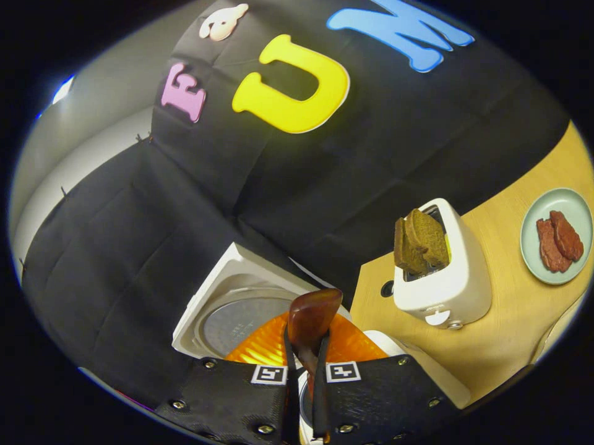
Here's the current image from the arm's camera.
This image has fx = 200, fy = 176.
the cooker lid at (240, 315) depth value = 19 centimeters.
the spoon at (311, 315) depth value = 8 centimeters.
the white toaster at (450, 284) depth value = 17 centimeters.
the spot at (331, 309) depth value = 9 centimeters.
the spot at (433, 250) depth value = 21 centimeters.
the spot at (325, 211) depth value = 59 centimeters.
